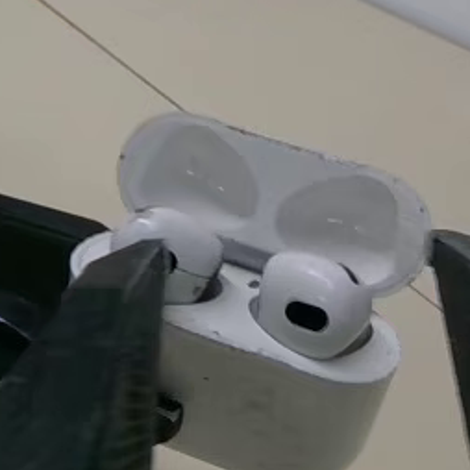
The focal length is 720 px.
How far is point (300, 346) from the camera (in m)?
0.10
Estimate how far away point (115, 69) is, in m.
0.54
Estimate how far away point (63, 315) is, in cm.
7.9
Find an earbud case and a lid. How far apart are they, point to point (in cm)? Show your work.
Earbud case: at (282, 417), depth ~ 10.3 cm
Lid: at (272, 195), depth ~ 11.1 cm
Offset across the image ~ 3.2 cm
Depth offset = 11.1 - 10.3 = 0.8 cm
Distance = sqrt(offset across the image**2 + depth offset**2) = sqrt(3.2**2 + 0.8**2) = 3.3 cm
